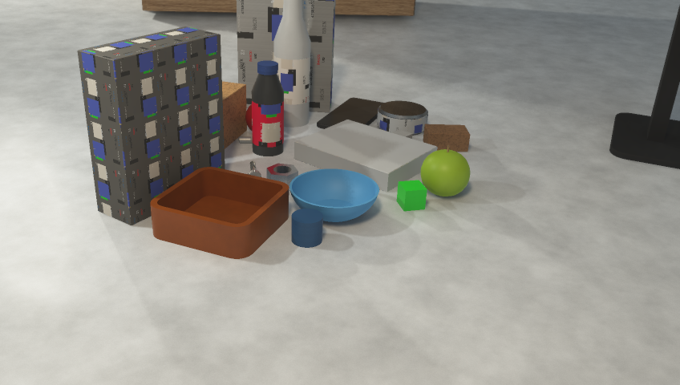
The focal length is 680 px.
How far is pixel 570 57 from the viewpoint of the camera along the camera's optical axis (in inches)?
64.70

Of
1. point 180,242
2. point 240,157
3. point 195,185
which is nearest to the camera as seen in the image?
point 180,242

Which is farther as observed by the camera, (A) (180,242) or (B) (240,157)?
(B) (240,157)

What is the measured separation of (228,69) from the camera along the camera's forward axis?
142.9cm

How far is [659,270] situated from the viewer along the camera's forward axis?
0.780 meters

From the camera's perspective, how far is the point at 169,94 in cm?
81.1

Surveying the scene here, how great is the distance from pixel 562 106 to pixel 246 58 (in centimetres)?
60.5

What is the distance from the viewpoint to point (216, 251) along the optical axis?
0.767 metres

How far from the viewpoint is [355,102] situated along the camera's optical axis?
49.05 inches

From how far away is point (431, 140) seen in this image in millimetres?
1063

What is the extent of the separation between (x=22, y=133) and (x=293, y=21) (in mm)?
459

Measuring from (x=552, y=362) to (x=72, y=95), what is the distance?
38.28 inches

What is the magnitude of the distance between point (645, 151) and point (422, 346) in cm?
64.1

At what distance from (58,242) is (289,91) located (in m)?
0.467

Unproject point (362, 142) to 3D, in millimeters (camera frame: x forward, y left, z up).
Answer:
(1016, -34, 75)

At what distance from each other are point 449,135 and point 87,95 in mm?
539

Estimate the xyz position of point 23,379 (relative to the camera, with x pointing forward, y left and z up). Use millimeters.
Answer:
(577, 268, -159)

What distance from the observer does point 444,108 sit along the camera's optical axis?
126.0cm

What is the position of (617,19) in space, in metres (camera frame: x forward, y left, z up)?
(2.084, -0.848, 0.529)

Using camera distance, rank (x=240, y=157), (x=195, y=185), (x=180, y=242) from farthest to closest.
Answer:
(x=240, y=157)
(x=195, y=185)
(x=180, y=242)

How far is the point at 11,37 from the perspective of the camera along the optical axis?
5.207 ft

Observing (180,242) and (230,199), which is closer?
(180,242)

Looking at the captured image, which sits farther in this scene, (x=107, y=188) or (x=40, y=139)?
(x=40, y=139)
